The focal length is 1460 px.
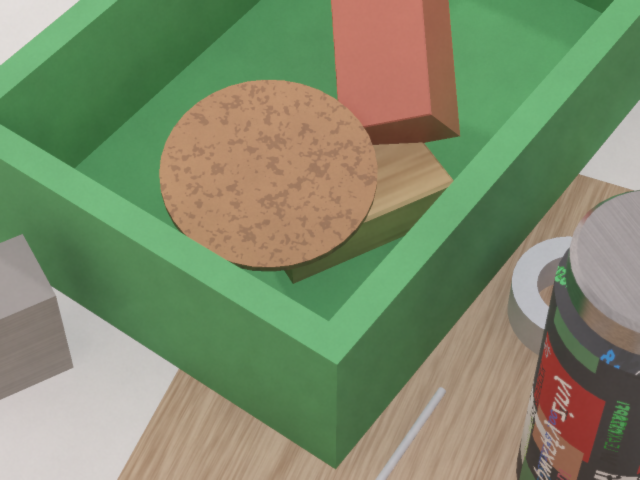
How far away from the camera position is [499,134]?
22.87 inches

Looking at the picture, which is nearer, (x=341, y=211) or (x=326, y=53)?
(x=341, y=211)

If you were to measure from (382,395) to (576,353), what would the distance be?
5.10 inches

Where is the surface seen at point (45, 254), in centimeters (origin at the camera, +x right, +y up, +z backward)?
(-11.5, -0.6, -60.9)

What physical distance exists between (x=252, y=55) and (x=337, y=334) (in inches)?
9.03

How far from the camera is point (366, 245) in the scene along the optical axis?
630 millimetres

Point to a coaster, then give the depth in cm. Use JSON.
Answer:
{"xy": [269, 174], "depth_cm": 59.9}

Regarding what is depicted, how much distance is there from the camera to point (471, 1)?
73.4 cm

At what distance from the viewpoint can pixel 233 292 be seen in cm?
53.3

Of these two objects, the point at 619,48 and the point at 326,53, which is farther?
the point at 326,53

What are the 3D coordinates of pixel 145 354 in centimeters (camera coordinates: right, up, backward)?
(-7.3, -4.8, -60.6)

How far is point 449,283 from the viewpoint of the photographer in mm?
580

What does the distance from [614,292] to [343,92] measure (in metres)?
0.209

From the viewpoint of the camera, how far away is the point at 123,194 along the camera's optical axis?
2.152 ft

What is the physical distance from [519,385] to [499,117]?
14.7cm

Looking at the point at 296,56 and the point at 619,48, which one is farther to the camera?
the point at 296,56

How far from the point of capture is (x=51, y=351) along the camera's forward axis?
0.587m

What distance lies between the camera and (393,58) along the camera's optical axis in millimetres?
615
